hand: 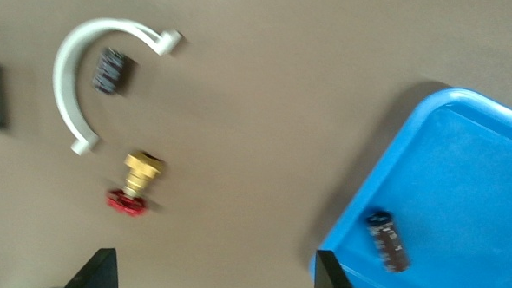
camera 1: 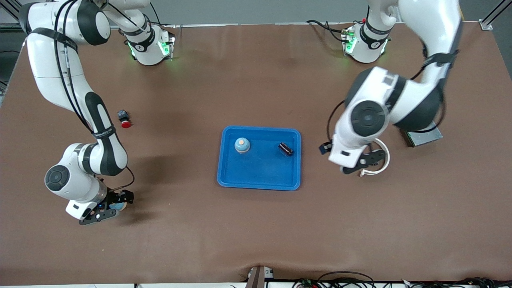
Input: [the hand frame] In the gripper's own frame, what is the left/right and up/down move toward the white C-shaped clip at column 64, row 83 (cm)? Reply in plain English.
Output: Just 20.0 cm left and 11.0 cm up.
